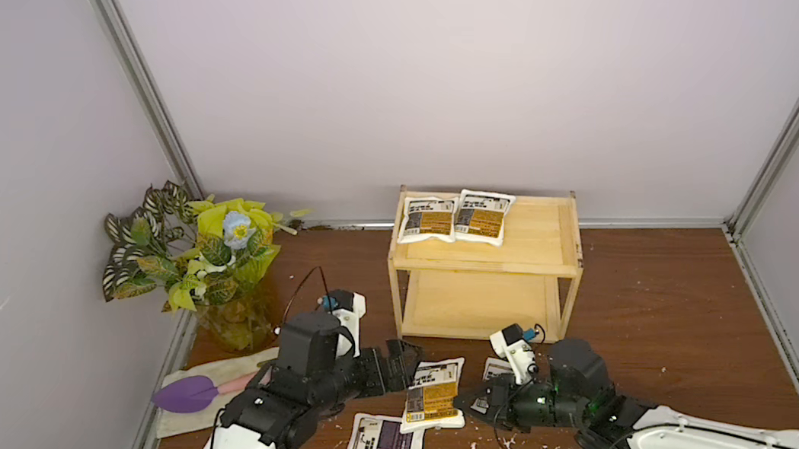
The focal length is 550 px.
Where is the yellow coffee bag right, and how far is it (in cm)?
(426, 218), 93.6 cm
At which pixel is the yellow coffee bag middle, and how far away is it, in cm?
(480, 215), 93.0 cm
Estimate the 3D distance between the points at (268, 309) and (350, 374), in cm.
44.3
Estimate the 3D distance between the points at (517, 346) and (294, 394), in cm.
32.5
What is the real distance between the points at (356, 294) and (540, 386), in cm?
27.9
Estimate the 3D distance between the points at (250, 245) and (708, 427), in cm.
69.1
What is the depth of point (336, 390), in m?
0.670
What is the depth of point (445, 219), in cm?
92.5
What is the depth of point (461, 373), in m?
0.852
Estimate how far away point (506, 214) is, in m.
0.932
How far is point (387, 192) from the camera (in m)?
0.988
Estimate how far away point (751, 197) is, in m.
1.187
